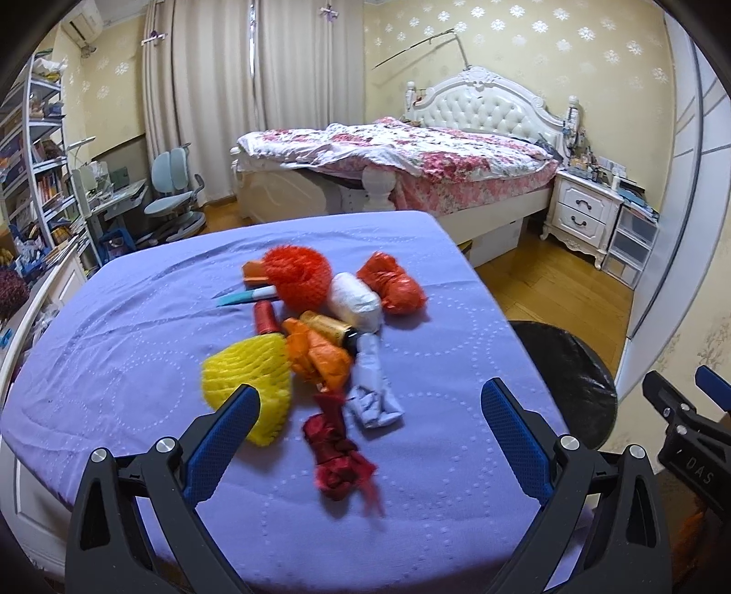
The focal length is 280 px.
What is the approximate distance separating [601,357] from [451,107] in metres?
2.504

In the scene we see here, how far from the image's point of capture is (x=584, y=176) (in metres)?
1.374

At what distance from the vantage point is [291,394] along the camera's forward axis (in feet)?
0.691

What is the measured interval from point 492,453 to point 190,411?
0.238 metres

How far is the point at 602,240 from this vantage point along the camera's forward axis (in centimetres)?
136.1

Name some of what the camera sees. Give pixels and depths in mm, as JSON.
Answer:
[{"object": "red wrapper", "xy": [340, 462], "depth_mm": 153}]

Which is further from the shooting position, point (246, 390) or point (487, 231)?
point (487, 231)

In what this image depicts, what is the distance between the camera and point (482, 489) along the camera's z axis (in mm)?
143

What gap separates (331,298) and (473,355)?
0.469 ft

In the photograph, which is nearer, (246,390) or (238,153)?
(246,390)

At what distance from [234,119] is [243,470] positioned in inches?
117.06

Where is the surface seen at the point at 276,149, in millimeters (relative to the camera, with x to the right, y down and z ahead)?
(-410, -711, 1073)

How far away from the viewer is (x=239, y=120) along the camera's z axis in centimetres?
208.7

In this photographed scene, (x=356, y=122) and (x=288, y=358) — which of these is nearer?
(x=288, y=358)

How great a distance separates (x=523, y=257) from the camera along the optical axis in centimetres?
153.7

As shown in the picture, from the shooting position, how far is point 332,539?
0.124 meters

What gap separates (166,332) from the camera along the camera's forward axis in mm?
264

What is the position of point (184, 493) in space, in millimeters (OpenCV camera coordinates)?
(-48, 49, 50)
